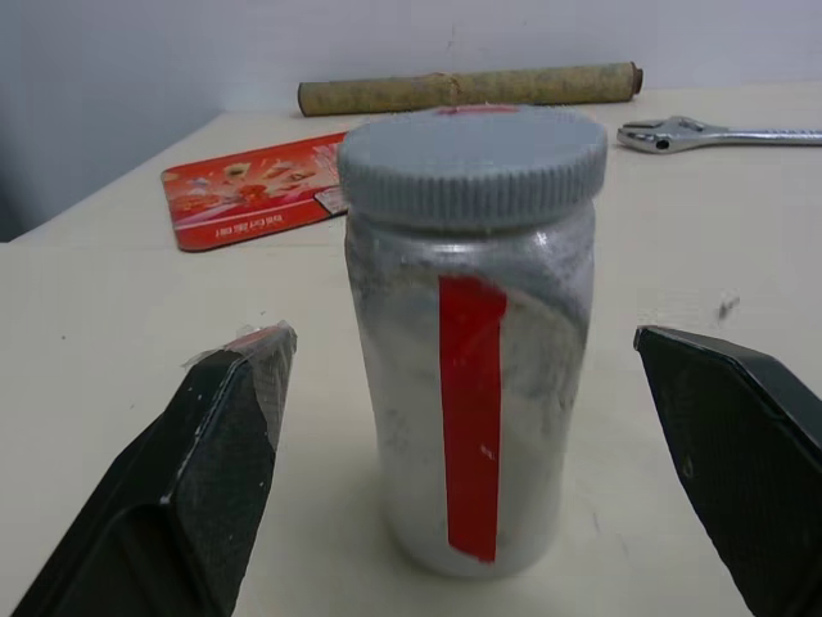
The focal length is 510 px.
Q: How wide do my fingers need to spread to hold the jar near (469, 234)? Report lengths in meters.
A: 0.045
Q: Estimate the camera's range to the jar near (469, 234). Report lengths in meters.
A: 0.077
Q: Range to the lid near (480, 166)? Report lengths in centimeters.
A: 7.4
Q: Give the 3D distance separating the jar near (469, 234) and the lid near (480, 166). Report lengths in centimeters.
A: 1.0
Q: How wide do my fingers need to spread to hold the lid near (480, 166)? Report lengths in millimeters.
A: 18
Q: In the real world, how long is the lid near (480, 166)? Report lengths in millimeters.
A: 40
